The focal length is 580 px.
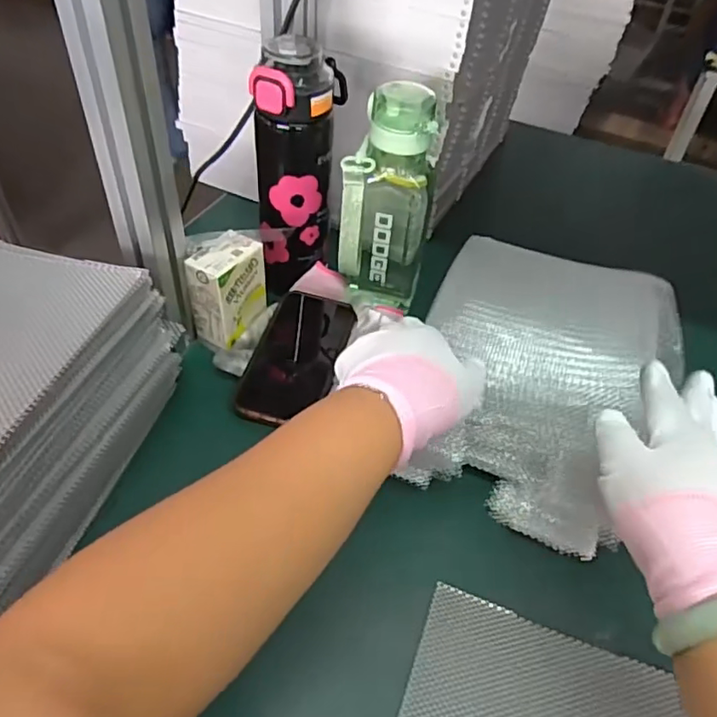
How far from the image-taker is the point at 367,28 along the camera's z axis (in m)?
0.587

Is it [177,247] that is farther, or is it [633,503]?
[177,247]

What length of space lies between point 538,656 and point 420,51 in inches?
21.44

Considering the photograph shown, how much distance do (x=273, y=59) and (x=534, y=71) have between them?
2049mm

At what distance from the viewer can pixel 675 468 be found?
0.327 meters

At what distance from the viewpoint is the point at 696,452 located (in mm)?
340

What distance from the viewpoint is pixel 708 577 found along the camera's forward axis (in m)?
0.293

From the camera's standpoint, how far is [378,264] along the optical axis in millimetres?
609

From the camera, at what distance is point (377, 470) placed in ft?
1.083

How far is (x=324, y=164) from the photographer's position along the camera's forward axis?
1.867 feet

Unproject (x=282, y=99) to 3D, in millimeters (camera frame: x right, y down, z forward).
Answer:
(-65, -222, 498)

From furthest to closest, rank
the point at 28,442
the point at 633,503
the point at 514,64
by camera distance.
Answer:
the point at 514,64 → the point at 28,442 → the point at 633,503

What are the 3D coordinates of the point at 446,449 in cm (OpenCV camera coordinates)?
(7.2, 7.4, 47.7)

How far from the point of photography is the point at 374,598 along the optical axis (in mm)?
424

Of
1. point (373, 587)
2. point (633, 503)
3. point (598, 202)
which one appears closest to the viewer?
point (633, 503)

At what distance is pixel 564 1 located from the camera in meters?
2.067

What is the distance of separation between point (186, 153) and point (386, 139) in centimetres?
38.9

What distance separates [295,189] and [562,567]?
0.409 metres

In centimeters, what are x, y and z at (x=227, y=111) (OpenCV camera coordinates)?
(-17.0, -32.1, 76.0)

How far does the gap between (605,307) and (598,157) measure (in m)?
0.544

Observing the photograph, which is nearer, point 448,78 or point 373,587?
point 373,587

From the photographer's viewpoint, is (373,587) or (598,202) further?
(598,202)

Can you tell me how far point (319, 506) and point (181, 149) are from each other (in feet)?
2.116
